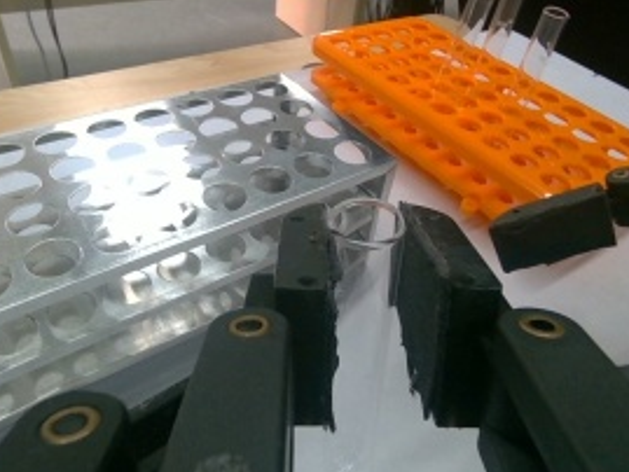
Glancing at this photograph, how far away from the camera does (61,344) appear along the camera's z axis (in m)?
0.191

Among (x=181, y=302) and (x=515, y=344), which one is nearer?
(x=515, y=344)

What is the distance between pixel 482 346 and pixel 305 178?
158 millimetres

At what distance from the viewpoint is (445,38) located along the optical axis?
0.435 metres

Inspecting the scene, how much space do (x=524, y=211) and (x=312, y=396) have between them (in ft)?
0.436

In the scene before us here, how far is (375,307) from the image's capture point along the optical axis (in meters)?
0.116

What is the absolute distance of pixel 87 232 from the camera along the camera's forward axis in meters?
0.190

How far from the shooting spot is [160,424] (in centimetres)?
6.9

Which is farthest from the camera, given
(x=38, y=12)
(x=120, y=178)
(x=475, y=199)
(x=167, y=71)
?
(x=38, y=12)

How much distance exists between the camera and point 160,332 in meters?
0.227

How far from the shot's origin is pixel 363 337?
0.117m

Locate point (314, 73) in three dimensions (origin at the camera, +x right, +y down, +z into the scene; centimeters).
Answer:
(0.0, -13.4, 41.9)

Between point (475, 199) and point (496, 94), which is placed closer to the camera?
point (475, 199)

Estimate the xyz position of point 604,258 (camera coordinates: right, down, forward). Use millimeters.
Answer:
(186, 14, 325)

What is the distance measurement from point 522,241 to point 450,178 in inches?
6.23

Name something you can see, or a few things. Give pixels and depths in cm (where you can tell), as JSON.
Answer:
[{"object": "clear glass test tube", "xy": [365, 311]}, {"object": "metal rack", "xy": [83, 227], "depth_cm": 19.2}]

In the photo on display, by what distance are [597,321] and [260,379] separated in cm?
27.9

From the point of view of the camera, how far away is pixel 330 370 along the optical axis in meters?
0.085
